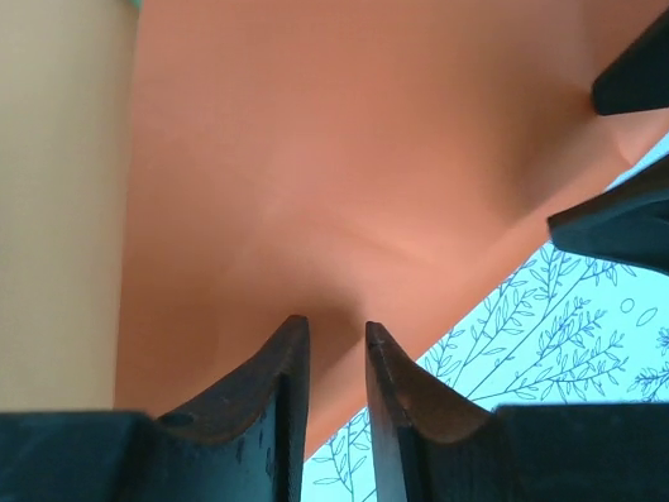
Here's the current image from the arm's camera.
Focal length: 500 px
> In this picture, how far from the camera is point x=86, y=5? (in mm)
around 146 millimetres
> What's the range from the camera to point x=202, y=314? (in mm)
around 155 millimetres
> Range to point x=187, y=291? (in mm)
around 153 millimetres
